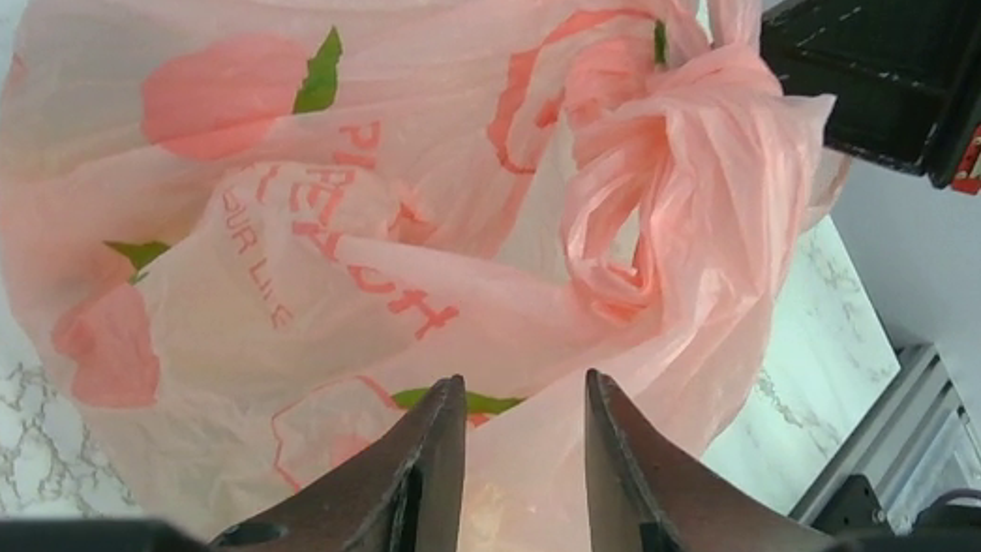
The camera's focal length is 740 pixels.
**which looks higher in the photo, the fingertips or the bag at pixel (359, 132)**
The bag at pixel (359, 132).

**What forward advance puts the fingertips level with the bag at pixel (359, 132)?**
About 105 millimetres.

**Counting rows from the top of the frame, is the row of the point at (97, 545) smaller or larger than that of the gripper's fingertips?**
Larger.

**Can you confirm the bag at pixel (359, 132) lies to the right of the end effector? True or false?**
False.

